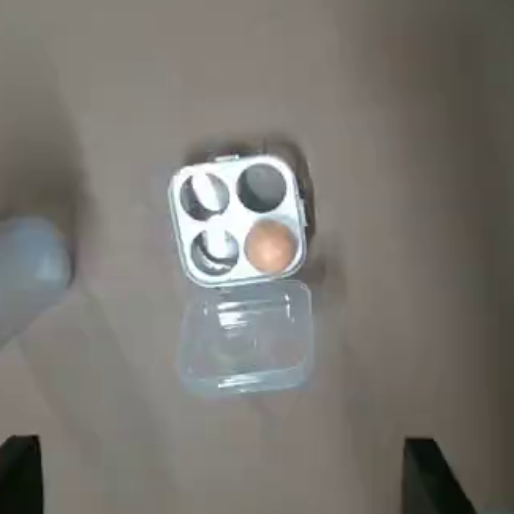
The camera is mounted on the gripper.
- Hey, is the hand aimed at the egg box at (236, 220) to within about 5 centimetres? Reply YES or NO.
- YES
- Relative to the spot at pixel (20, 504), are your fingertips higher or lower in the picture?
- higher
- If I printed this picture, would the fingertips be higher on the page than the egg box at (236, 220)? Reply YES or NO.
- NO
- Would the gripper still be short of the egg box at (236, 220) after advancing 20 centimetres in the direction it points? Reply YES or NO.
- YES
